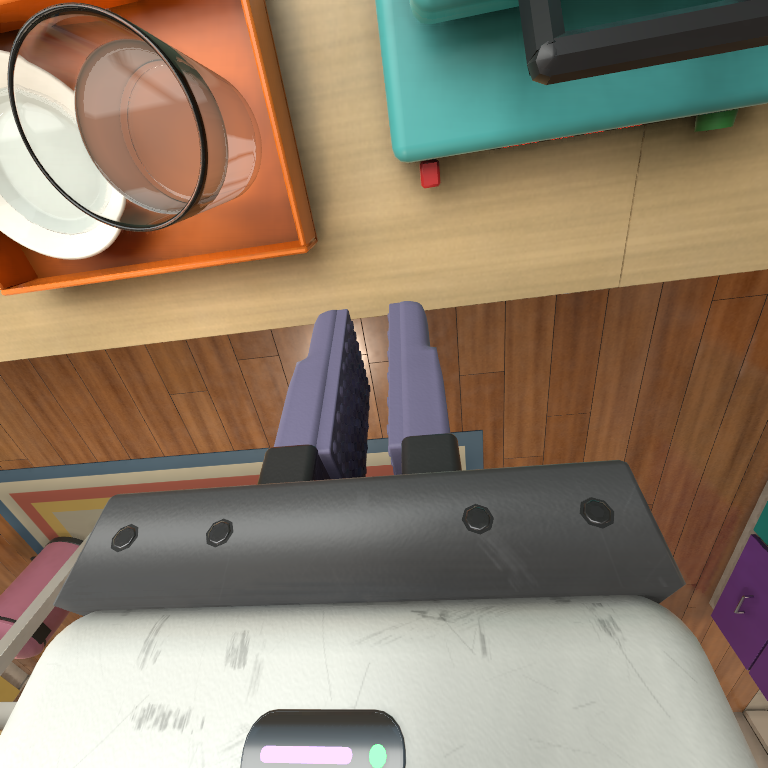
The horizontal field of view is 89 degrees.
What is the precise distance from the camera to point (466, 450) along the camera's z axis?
1.326 m

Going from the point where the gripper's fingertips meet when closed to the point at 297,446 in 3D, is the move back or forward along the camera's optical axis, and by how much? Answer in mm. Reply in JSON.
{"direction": "back", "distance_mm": 49}

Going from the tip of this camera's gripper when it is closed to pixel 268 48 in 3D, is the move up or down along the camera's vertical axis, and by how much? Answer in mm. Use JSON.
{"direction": "up", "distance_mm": 169}

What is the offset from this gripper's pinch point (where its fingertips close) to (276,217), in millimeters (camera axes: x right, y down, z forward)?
(-71, -102, 131)

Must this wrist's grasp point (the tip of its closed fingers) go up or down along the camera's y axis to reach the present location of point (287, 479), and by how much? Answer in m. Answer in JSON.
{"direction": "down", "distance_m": 0.030}

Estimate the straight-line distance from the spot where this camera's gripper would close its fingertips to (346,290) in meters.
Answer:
0.171

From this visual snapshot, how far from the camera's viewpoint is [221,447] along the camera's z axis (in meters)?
1.379

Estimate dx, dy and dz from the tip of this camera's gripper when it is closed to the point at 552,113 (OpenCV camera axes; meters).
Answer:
(0.086, -0.124, 0.062)

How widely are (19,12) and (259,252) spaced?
161mm

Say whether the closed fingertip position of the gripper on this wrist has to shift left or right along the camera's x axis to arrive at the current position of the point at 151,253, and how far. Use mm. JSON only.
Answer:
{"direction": "left", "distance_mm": 166}

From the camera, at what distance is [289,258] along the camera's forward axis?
0.280 m

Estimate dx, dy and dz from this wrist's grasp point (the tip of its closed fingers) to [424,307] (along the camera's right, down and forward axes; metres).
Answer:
(0.033, -0.047, 0.162)

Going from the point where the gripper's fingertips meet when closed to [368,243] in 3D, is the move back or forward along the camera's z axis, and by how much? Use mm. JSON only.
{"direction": "forward", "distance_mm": 141}

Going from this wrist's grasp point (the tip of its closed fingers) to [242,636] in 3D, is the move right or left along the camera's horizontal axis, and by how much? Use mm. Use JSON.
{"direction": "left", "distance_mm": 18}

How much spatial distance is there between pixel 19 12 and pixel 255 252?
0.159m

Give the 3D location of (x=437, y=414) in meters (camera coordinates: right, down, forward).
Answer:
(0.012, 0.007, 0.084)

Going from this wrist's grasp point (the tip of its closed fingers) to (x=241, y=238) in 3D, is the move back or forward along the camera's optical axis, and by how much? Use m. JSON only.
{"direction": "forward", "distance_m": 0.140}

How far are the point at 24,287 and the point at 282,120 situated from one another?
0.212 meters

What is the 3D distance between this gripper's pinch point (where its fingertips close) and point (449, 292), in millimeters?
173

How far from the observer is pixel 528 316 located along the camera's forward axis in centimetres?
107.8
